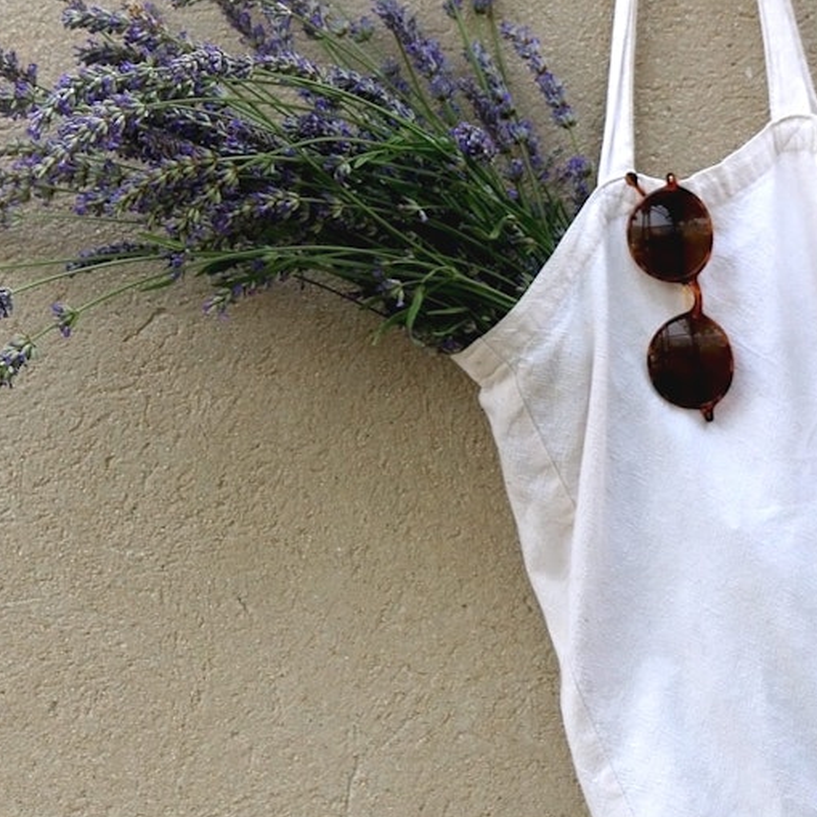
Measured point to point, the sunglasses at 682,262 and the lavender bouquet at 257,130 are 0.8 feet apart.
The lavender bouquet at 257,130 sits 3.7 feet from the camera.
By my estimate, the sunglasses at 682,262 are 3.8 feet from the camera.
Going straight from the canvas tote bag at 795,517 to the surface at 268,516 covers 0.9 feet.
Taking depth into account, the surface at 137,650 and the surface at 92,750 are 0.2 feet apart.
Measured from the camera, the canvas tote bag at 795,517 is 3.8 feet away.
